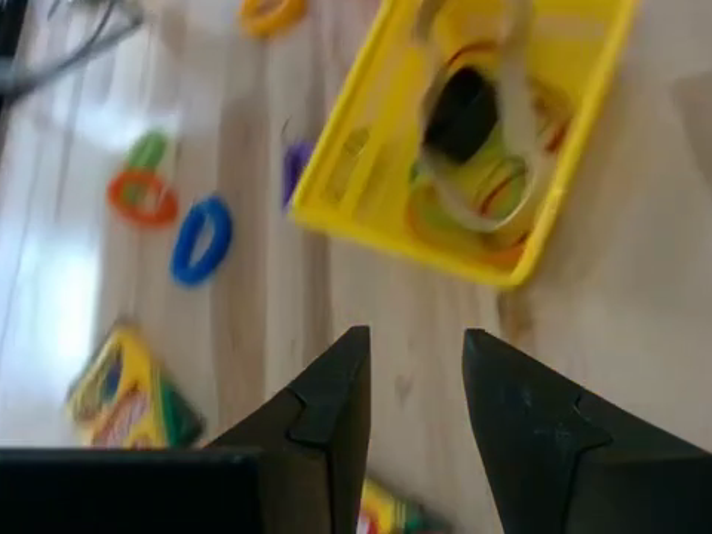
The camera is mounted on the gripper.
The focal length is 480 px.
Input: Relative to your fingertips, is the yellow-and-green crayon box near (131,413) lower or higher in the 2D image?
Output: lower
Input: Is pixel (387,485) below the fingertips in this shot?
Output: yes
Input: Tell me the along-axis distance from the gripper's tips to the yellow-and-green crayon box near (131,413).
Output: 5.7 in
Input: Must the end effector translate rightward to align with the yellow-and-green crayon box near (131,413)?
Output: no
